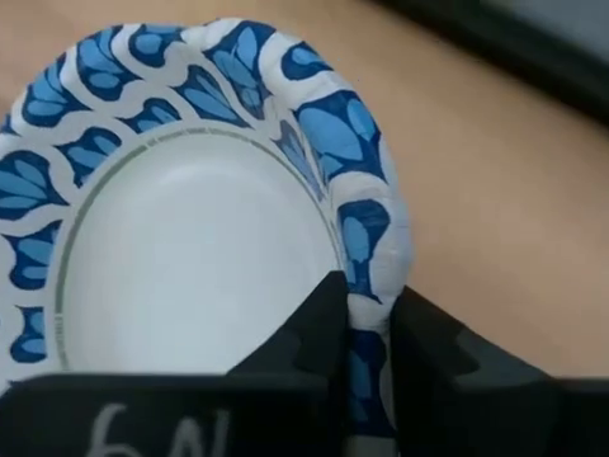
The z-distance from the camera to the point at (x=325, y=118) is 0.09 metres.
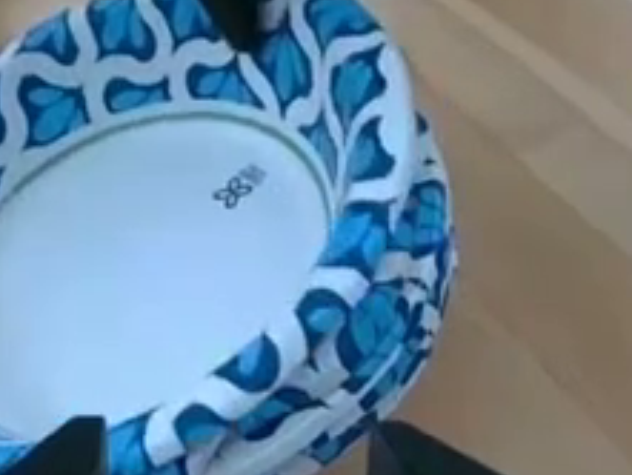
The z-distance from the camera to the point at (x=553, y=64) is 0.40 metres.
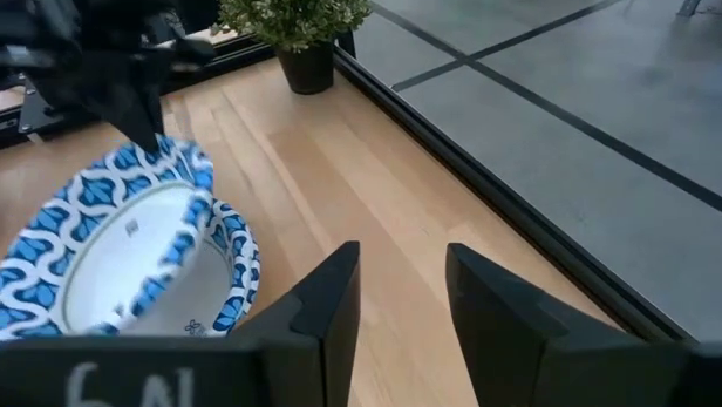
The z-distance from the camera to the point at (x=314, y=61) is 0.51 metres.
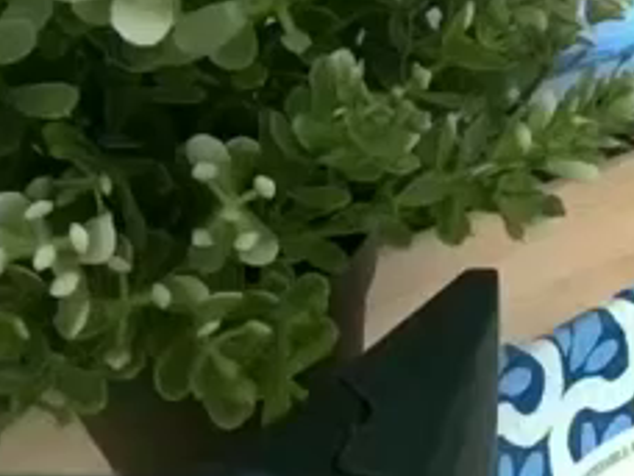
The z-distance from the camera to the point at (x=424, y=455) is 0.06 metres.
